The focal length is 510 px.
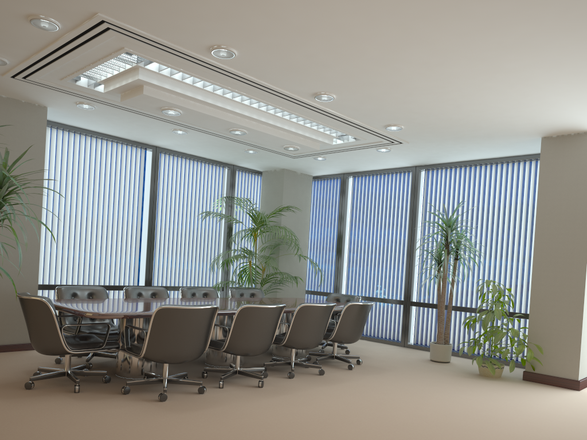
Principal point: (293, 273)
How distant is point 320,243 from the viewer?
1003cm

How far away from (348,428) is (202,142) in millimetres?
5243

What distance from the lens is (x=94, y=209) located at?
758 cm

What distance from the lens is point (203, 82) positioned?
17.3 feet

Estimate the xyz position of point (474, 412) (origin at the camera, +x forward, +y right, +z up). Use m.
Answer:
(4.69, 1.68, -1.29)

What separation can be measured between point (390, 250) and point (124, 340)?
5188 millimetres

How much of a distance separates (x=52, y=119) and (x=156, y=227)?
2.26 m

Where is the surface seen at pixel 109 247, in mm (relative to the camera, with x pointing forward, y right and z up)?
(7803, -2836, 401)

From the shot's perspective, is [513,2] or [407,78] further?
[407,78]

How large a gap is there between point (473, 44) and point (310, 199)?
6168 millimetres

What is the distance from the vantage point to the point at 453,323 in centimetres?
799

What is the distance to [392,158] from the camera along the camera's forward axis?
8015mm

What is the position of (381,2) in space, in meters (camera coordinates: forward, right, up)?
(3.35, 0.58, 1.80)

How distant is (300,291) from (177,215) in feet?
9.09

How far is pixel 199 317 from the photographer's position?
14.8 ft

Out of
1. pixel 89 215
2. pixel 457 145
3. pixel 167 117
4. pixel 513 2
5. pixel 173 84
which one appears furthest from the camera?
pixel 89 215

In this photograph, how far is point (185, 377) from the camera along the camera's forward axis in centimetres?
509

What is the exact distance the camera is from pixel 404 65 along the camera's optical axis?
4345 mm

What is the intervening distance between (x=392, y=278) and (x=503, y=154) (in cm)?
271

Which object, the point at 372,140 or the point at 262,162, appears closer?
the point at 372,140

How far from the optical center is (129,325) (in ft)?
15.2

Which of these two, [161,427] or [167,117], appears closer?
[161,427]

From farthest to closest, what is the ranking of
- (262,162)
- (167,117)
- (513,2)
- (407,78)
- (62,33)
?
(262,162)
(167,117)
(407,78)
(62,33)
(513,2)
